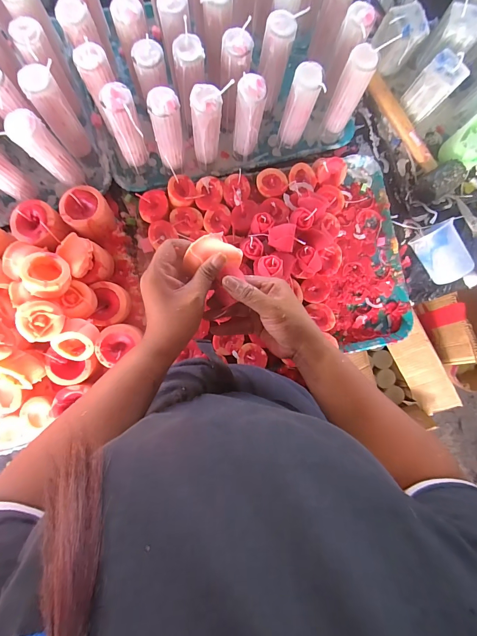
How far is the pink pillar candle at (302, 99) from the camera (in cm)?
49.5
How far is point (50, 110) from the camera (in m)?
0.447
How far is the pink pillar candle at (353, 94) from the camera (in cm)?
49.6
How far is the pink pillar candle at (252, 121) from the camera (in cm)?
49.9
